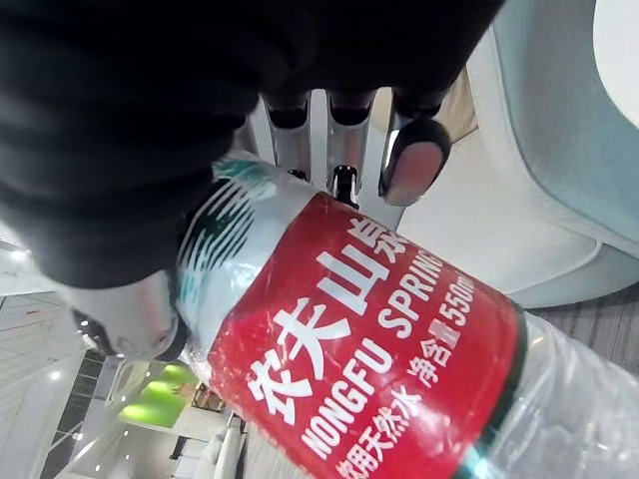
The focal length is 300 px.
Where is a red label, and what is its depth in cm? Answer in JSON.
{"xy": [366, 353], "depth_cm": 6.4}
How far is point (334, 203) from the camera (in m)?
0.086
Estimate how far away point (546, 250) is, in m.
0.446
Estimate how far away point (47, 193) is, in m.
0.045
